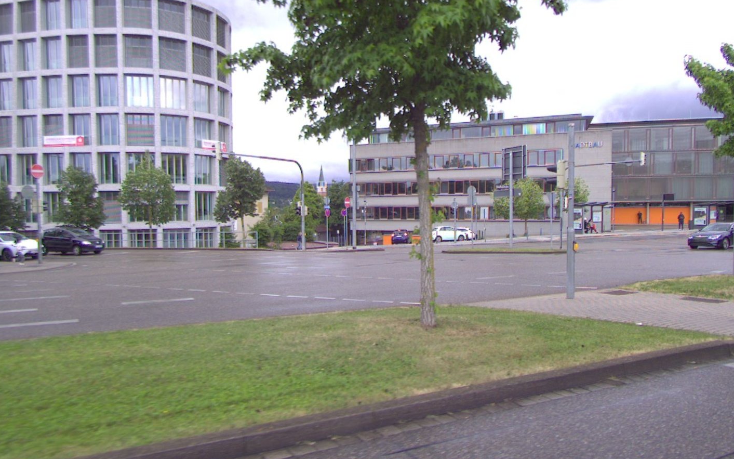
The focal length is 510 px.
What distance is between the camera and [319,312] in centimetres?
818

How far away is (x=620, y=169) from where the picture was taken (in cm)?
7192

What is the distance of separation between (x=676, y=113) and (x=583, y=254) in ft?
198

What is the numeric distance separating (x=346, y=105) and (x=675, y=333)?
502 centimetres

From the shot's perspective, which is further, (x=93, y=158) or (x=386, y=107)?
(x=93, y=158)

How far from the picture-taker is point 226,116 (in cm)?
5646

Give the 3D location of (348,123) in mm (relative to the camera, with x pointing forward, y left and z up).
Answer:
(6500, 243, 1301)

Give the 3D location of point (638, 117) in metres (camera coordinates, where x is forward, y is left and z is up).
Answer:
(71.52, -37.52, 14.87)

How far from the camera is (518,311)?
8320mm

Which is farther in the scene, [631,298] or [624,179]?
[624,179]

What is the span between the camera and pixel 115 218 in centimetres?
4956

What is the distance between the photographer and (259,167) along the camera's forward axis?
3360cm

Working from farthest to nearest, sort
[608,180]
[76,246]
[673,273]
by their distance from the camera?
1. [608,180]
2. [76,246]
3. [673,273]

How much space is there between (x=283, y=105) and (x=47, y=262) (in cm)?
1750

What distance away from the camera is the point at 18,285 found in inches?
492

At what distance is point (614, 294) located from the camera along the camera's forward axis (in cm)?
1046

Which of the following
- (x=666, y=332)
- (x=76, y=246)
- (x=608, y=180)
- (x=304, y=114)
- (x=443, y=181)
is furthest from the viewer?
(x=443, y=181)

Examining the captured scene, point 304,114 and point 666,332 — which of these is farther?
point 304,114

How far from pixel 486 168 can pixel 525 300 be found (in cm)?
5704

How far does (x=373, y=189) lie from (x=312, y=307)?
62.5 metres

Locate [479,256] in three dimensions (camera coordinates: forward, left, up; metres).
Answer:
(21.58, -4.71, -1.08)

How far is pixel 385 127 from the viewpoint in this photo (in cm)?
724

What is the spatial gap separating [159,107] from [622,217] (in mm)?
62387
